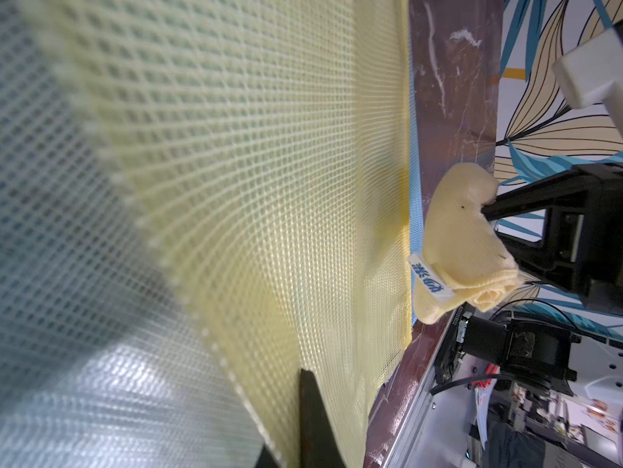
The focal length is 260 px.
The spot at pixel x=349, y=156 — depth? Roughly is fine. About 15cm.
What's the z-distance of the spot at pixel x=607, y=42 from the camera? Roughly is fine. About 15cm.
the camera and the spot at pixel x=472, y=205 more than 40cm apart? No.
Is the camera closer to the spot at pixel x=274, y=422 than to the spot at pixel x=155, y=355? Yes.
